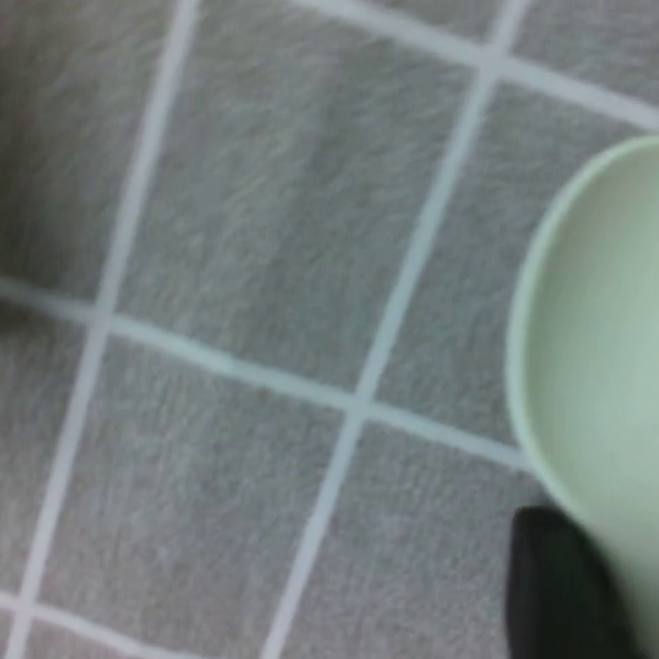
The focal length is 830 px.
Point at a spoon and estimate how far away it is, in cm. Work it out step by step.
Location: (645, 371)
Edges: (634, 139), (634, 623)
Size in pixels = 623 − 139 = 484 px
Real size ≈ 6.0 cm
Distance from the camera = focal length × real size / size in pixels = 830 × 6.0 / 484 = 10.3 cm
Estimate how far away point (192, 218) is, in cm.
11.0
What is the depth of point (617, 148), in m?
0.101
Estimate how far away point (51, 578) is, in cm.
12.7
